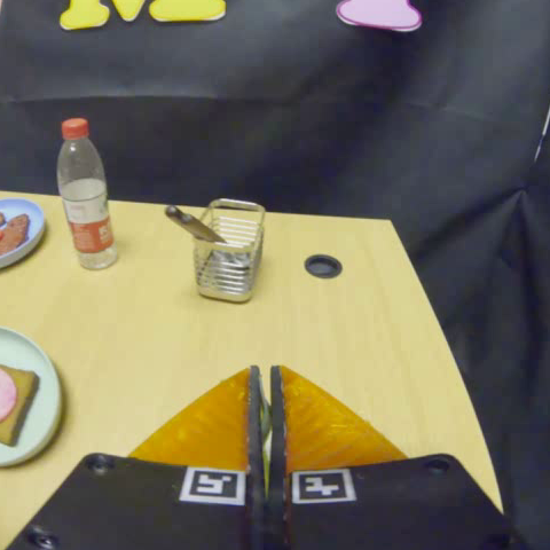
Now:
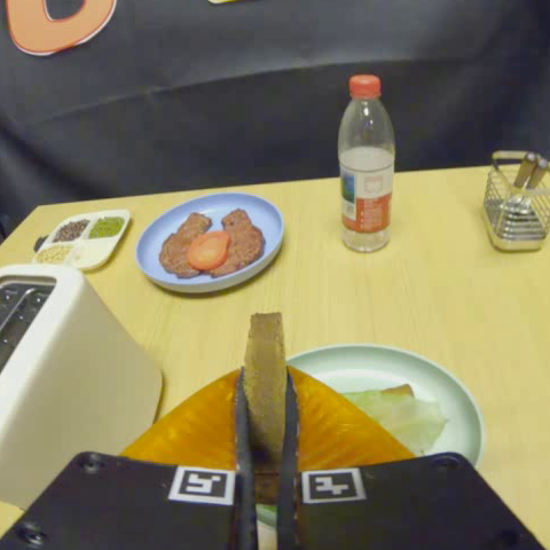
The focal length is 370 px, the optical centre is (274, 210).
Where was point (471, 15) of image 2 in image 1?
[291, 55]
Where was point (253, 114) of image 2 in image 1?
hidden
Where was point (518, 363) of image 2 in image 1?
[138, 393]
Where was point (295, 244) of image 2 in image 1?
[45, 251]
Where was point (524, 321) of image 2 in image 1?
[170, 359]
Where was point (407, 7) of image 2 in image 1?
[227, 44]
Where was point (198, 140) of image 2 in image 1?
[34, 149]
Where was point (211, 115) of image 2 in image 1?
[45, 128]
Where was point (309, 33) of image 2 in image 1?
[136, 64]
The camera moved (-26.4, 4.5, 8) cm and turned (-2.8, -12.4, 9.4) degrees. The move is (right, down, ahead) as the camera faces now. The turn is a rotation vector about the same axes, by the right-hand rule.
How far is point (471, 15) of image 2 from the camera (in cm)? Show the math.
Match in image 1: (291, 55)
Lens distortion: too large to triangulate
Estimated depth ~ 54.2 cm
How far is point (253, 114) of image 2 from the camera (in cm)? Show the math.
Match in image 1: hidden, so can't triangulate
Estimated depth ~ 71.0 cm
